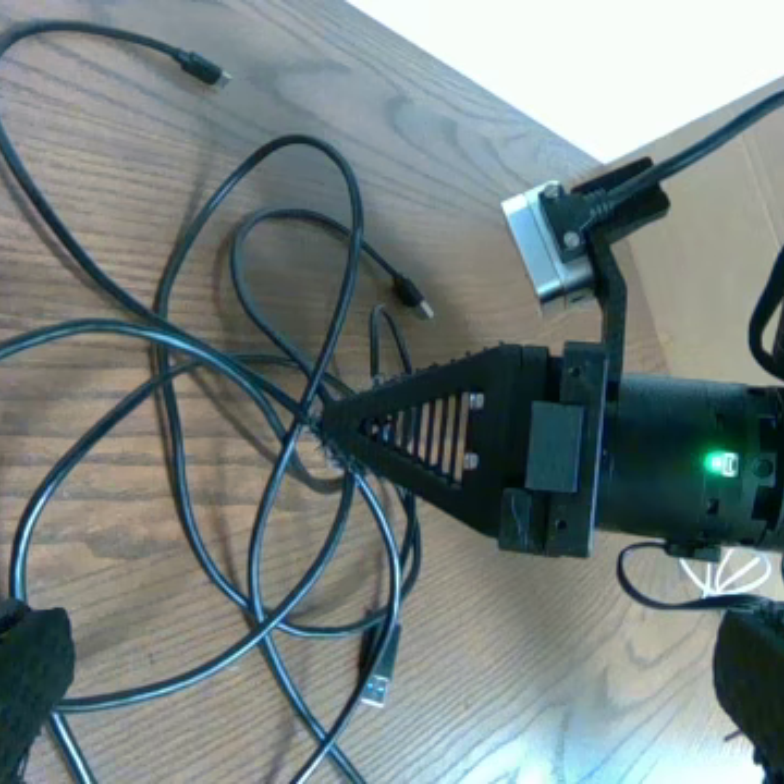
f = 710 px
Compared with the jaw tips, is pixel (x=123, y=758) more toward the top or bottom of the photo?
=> Pixel (x=123, y=758) is nearer the bottom of the photo than the jaw tips.
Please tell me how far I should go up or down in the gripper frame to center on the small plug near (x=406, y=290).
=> It's 7.0 centimeters down.
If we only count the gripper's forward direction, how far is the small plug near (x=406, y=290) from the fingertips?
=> The small plug near (x=406, y=290): 37.1 centimeters.
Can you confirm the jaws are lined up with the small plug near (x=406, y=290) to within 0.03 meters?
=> No.
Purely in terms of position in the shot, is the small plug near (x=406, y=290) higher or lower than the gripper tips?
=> The small plug near (x=406, y=290) is higher in the shot.
